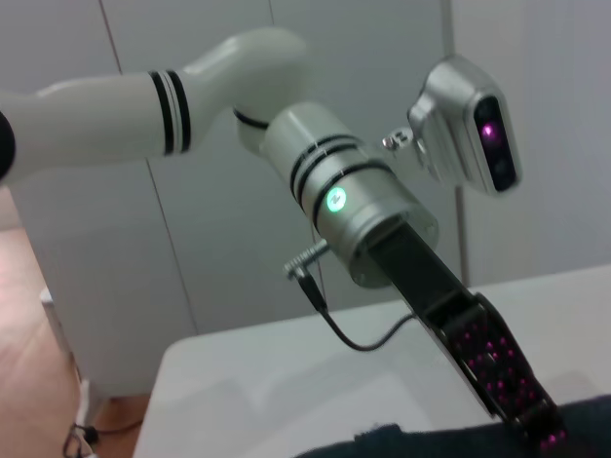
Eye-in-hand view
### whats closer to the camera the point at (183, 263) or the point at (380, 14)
The point at (380, 14).

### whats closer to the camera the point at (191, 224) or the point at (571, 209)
The point at (571, 209).

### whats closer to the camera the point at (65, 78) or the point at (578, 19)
The point at (578, 19).

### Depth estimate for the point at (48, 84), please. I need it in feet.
4.4 feet.

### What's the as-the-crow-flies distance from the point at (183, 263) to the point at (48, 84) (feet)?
1.7 feet.

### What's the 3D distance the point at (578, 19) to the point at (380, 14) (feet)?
1.9 feet.

